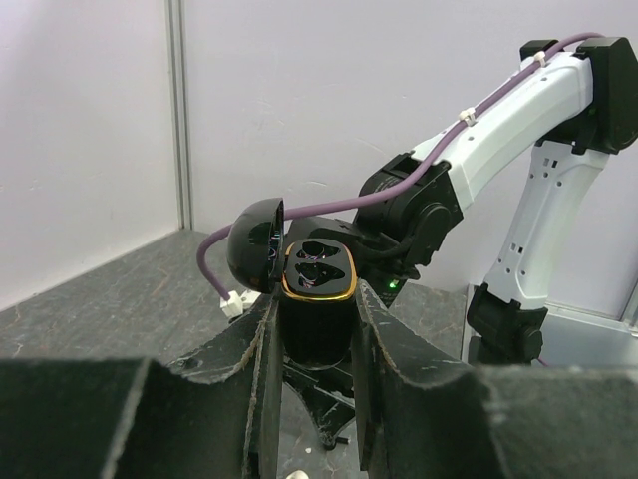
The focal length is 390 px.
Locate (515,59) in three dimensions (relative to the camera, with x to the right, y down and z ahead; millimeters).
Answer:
(330, -314, 668)

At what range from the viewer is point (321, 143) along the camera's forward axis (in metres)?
0.843

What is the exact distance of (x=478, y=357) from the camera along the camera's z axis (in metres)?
0.531

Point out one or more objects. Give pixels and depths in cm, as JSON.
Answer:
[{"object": "black charging case", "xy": [316, 299], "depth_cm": 11.6}]

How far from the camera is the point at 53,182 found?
693 mm

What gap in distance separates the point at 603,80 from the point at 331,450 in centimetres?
46.2

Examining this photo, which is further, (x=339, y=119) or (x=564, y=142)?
(x=339, y=119)

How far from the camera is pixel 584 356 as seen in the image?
0.637 meters

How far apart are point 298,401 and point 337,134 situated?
543 mm

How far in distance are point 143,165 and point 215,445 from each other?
935 mm

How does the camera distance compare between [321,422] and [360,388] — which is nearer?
[360,388]

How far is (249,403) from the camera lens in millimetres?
68

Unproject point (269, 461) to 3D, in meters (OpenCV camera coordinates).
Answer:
(-0.013, 0.053, 0.093)

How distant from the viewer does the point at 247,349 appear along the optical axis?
0.085 m

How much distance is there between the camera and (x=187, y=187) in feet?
3.289

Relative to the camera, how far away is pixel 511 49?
66.5 centimetres

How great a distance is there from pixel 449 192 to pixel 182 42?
81.0 centimetres

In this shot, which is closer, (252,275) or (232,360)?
(232,360)
